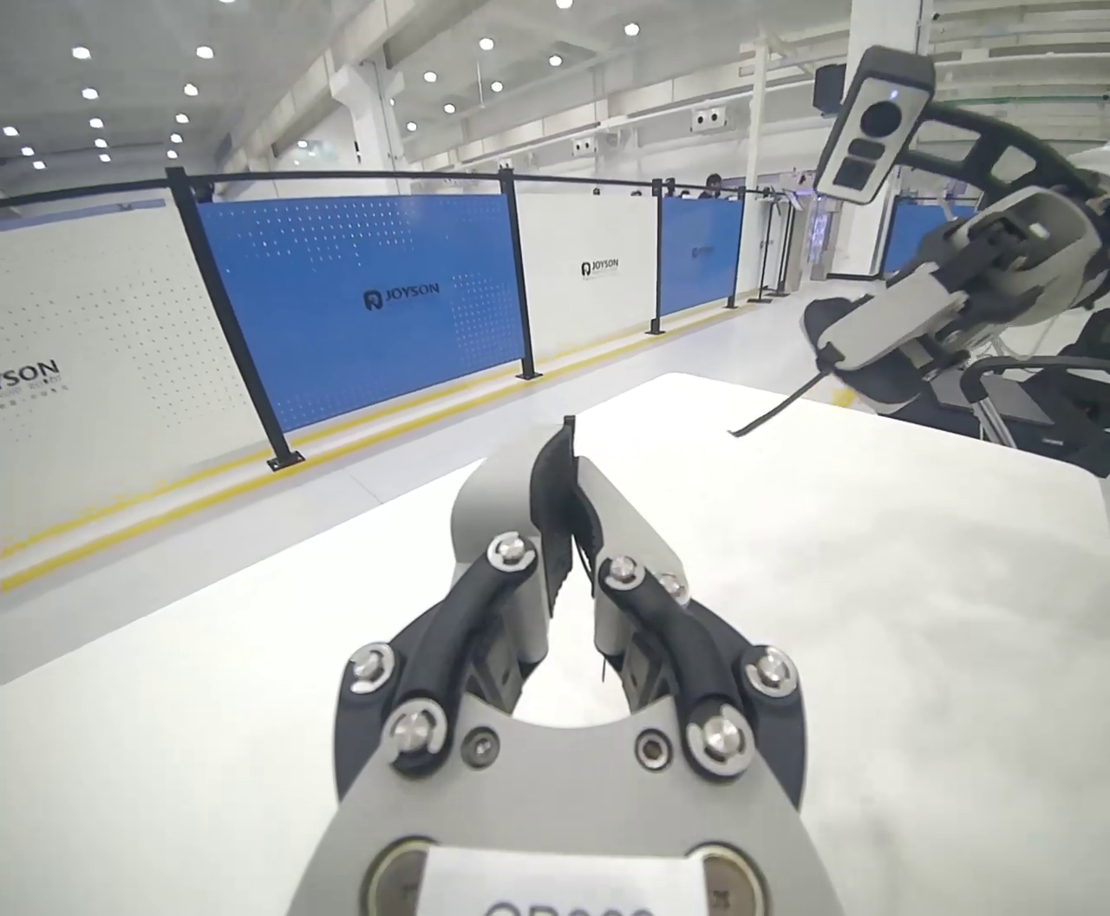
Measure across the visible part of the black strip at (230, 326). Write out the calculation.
True size ~ 118.2 cm
Edges: (166, 170), (287, 466)
Size in pixels = sqrt((287 - 166)**2 + (466 - 170)**2) = 320 px
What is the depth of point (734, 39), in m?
3.895
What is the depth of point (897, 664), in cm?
25.2
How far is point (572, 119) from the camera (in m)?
4.875
